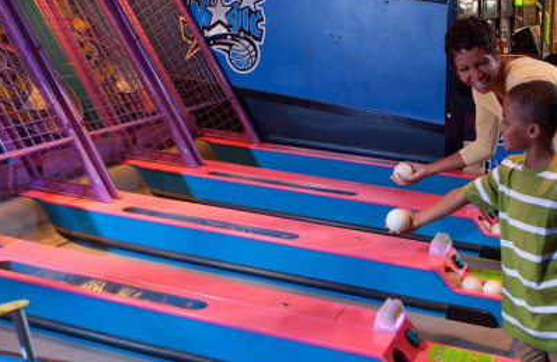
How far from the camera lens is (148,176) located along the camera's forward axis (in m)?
4.12

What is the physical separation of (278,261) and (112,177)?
1.22m

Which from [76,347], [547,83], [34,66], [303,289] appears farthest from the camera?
[34,66]

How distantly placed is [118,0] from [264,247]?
78.3 inches

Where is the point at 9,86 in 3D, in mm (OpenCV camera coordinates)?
(-1210, -423, 3674)

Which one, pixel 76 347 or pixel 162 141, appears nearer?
pixel 76 347

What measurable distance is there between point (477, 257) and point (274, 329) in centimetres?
141

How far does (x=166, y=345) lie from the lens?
249 centimetres

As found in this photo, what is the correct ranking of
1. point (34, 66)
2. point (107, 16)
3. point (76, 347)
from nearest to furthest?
point (76, 347) < point (34, 66) < point (107, 16)

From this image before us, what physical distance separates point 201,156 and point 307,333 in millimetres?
2179

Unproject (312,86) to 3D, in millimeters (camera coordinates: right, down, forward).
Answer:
(198, -548, 4640)

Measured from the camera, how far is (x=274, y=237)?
3184 mm

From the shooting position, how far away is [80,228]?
3497 mm

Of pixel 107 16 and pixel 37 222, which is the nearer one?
pixel 37 222

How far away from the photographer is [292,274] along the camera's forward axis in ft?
10.2

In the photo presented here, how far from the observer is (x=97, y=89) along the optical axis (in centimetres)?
420

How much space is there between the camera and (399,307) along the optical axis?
230cm

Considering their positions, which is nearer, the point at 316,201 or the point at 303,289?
the point at 303,289

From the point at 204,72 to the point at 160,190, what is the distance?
107cm

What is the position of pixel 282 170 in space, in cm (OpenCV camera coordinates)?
(3, -6, 444)

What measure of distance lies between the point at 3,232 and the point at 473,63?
2038 millimetres

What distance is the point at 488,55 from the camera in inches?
96.3

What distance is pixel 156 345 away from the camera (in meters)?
2.50
